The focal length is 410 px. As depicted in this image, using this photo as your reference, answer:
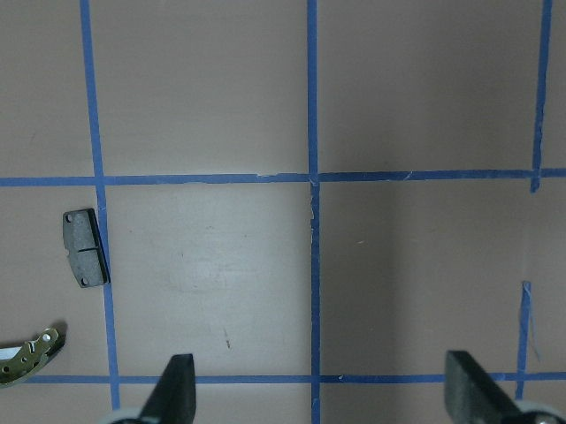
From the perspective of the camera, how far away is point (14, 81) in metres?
0.45

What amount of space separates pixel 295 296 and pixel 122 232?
211 mm

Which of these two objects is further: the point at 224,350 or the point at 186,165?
the point at 224,350

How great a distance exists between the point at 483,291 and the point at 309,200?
8.84 inches

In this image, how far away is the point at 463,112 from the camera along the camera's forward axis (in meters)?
0.44

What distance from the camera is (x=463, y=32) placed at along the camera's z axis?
429mm

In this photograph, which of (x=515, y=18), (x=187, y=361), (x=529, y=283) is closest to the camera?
(x=187, y=361)

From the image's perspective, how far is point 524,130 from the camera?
17.39 inches

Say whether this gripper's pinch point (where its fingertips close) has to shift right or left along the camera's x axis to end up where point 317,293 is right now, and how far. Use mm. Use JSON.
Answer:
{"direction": "right", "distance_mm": 25}

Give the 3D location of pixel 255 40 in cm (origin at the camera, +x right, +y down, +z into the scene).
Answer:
(-3.2, -18.4, 43.5)

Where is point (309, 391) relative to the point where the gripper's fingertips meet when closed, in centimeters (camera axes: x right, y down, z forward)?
(1.7, 15.5, 32.9)

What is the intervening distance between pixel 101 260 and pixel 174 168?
0.13 m

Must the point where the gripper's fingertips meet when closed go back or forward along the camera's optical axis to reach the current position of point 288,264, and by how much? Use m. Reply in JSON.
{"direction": "forward", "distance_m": 0.308}

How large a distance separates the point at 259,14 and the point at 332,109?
125mm

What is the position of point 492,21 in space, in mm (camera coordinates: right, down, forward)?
(216, -201, 427)

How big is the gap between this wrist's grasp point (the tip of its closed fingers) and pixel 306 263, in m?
0.31

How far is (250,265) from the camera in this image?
0.47 metres

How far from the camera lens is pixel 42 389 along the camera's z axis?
496mm

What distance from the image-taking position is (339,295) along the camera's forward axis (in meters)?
0.47

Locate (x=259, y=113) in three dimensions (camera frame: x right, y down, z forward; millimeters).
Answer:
(-28, -109, 445)

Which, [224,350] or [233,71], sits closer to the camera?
[233,71]

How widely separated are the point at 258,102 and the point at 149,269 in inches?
8.93

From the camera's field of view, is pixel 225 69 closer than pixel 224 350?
Yes

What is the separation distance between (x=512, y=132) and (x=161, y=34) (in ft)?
1.28

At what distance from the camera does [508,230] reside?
457 millimetres

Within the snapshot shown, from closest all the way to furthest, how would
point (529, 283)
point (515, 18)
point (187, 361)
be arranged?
1. point (187, 361)
2. point (515, 18)
3. point (529, 283)

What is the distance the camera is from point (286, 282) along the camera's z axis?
0.47 meters
